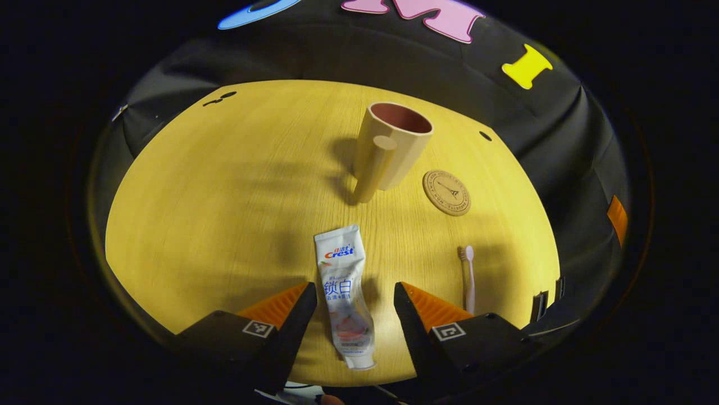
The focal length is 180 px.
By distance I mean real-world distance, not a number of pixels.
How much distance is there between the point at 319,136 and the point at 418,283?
0.901 feet

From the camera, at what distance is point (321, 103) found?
0.333 metres

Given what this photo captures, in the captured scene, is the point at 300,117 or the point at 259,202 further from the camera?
the point at 300,117

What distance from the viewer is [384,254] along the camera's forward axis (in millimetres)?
187

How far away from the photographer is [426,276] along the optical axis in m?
0.181

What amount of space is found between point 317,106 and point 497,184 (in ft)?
1.437

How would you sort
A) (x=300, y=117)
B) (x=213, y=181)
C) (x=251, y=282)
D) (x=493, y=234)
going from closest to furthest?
(x=251, y=282), (x=213, y=181), (x=493, y=234), (x=300, y=117)

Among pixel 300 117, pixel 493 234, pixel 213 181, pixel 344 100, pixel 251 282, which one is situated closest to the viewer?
pixel 251 282

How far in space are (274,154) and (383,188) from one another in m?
0.163

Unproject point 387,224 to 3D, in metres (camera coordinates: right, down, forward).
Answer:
(0.035, 0.024, 0.207)

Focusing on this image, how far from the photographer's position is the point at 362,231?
0.196 meters

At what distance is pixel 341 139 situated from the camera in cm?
27.3

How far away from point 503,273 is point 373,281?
219mm

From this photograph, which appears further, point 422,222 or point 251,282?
point 422,222

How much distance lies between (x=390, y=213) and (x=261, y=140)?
235mm

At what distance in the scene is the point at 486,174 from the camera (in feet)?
1.032

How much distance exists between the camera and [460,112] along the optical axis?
0.477m

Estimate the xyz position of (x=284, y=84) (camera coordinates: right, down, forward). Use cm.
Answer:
(-21.6, -41.2, 38.1)

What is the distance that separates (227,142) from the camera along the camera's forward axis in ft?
0.748

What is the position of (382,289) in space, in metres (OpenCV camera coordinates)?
(0.026, 0.096, 0.166)

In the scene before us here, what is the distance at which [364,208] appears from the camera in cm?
21.3

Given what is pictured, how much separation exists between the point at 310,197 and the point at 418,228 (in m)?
0.138

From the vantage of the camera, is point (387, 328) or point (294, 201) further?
point (294, 201)
